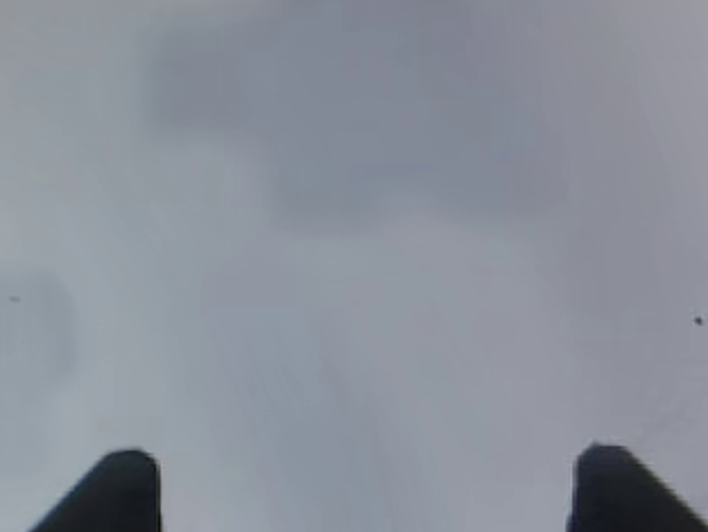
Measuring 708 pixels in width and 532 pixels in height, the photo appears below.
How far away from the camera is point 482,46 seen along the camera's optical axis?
0.26m

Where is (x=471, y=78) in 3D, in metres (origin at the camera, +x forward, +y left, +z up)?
(0.258, -0.027, 0.044)

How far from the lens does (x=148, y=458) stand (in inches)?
9.72

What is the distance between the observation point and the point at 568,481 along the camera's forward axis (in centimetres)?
26.0

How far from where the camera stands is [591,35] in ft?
0.86

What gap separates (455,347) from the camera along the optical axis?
25.6 centimetres

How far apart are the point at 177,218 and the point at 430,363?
0.07 meters

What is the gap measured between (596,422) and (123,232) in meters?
0.12

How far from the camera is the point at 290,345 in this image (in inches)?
9.90

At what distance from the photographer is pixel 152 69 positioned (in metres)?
0.25

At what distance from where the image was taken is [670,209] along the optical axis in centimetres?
26.3

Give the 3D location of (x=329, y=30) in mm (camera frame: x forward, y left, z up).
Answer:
(253, 6, 54)

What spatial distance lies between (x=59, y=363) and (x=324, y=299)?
0.197 ft

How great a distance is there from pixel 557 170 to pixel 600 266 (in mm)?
24

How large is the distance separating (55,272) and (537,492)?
120 millimetres

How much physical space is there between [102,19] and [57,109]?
23mm

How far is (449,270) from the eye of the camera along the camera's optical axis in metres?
0.26

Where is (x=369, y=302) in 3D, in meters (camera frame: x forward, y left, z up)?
(0.254, -0.004, -0.008)
